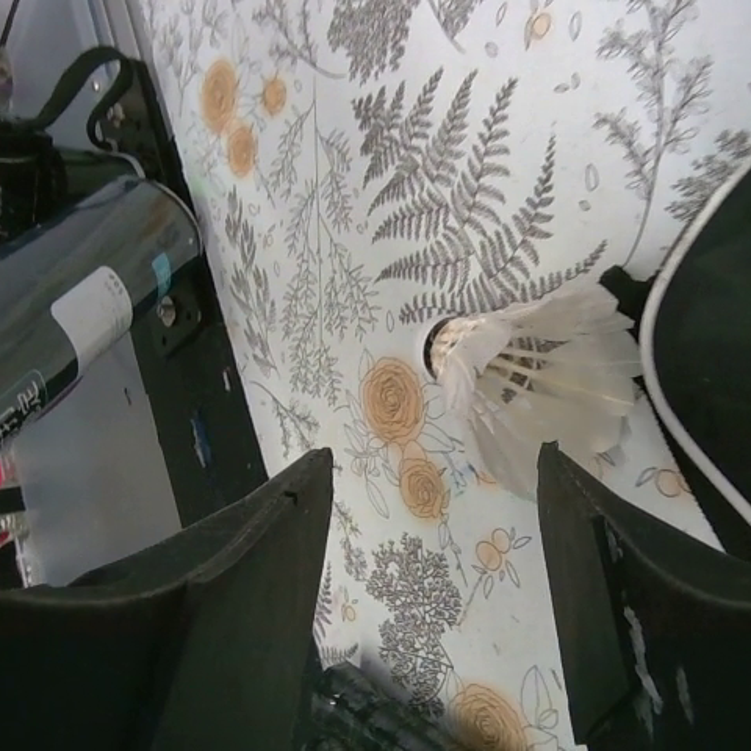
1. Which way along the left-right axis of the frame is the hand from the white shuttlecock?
left
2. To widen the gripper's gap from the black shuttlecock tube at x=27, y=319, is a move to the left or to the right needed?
right
